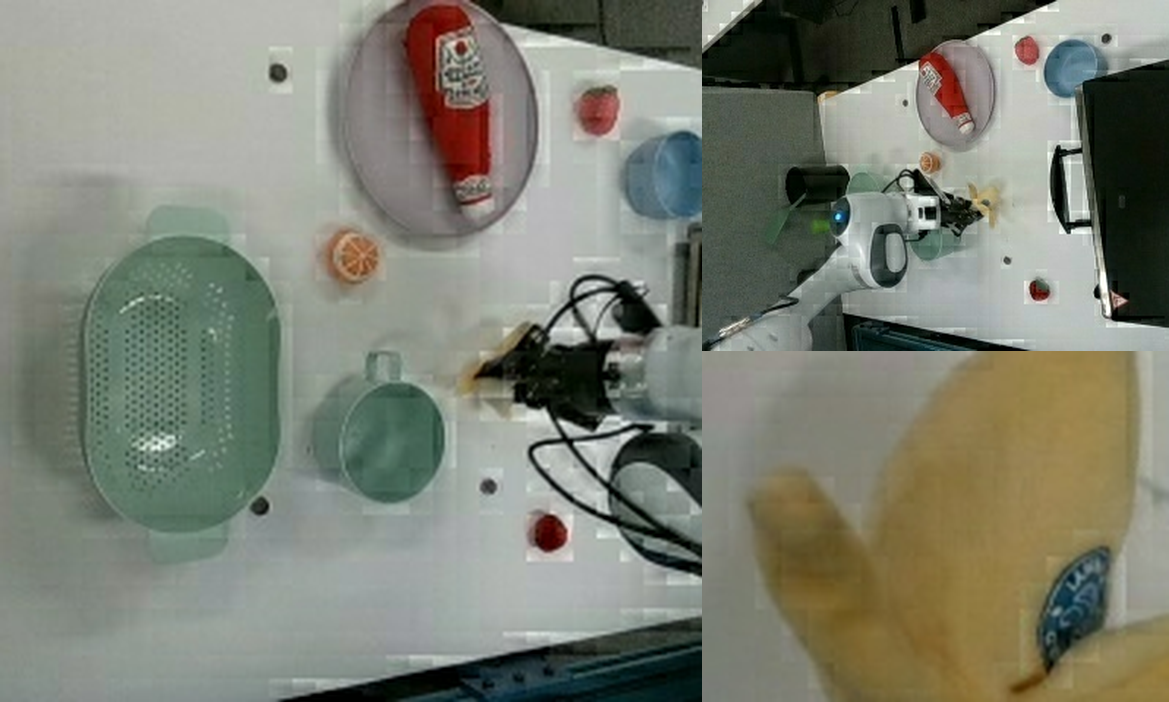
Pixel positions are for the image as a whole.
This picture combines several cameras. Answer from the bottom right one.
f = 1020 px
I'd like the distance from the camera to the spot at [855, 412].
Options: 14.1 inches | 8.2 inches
8.2 inches
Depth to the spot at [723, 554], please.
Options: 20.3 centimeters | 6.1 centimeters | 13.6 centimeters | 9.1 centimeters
20.3 centimeters
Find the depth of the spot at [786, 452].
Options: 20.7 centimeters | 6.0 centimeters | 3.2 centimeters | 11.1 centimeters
20.7 centimeters
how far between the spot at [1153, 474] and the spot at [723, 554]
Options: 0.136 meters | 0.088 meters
0.088 meters
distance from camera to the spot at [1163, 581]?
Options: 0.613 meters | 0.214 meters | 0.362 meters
0.214 meters
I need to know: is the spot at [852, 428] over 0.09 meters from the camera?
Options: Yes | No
Yes
